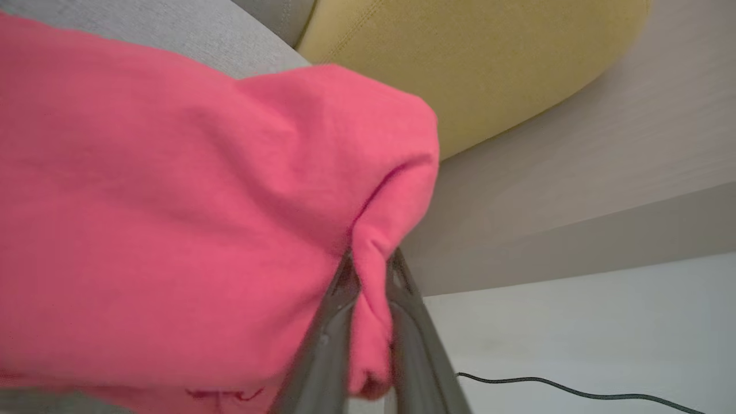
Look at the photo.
Input: I need to know: is point (526, 160) nearer the camera than point (650, 127) is? Format: JSON
Output: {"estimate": false}
Input: Depth estimate for point (661, 125), please. Measure in cm. Format: JSON
Output: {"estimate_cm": 31.6}
Input: From where this photo was taken, how far away is point (522, 235), in cm? Format: JSON
Output: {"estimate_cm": 40.1}
Input: Say the depth of point (568, 260). Measure in cm. Format: JSON
Output: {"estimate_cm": 40.8}
Input: Camera-to-point (655, 61) range, in cm? Format: JSON
Output: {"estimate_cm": 34.3}
Input: What's the distance from my viewpoint to point (593, 137), in cm? Format: JSON
Output: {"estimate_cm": 37.2}
